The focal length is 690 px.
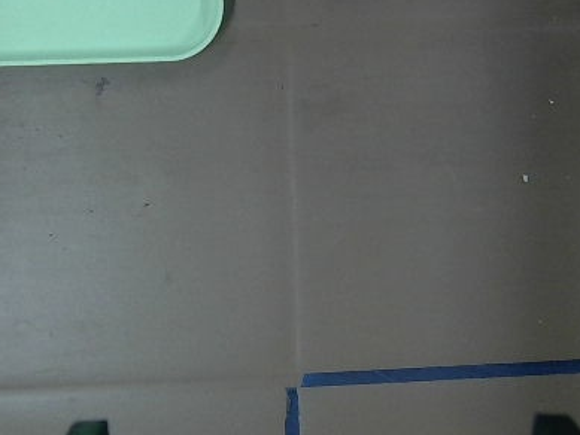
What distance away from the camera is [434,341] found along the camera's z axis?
0.49m

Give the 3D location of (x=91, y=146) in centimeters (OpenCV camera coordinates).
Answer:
(-12.8, -4.6, 44.1)

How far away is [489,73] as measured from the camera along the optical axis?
1.476ft

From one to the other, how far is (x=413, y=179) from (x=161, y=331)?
0.20 m

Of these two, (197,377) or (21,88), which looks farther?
(197,377)

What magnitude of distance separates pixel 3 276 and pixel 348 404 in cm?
25.0

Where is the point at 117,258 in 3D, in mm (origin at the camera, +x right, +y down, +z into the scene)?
(-115, 27, 458)

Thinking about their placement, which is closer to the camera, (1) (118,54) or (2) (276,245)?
(1) (118,54)

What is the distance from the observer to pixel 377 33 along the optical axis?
439 mm

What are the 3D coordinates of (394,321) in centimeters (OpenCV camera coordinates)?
(7.1, 7.1, 48.1)

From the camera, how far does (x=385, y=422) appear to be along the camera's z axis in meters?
0.50

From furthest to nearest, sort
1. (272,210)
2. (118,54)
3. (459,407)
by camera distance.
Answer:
1. (459,407)
2. (272,210)
3. (118,54)

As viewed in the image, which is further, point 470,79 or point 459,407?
point 459,407

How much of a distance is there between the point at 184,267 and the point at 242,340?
65mm

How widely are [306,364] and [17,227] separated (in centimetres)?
21.5

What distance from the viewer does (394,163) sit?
458mm

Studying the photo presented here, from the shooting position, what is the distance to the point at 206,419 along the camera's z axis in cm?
48.6

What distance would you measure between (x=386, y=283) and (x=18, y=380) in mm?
259

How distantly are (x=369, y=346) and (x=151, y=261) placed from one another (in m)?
0.16

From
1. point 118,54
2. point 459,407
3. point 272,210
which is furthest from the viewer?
point 459,407

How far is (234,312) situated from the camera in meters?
0.47

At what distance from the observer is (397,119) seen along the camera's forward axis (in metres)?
0.45

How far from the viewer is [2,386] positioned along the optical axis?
47.0cm
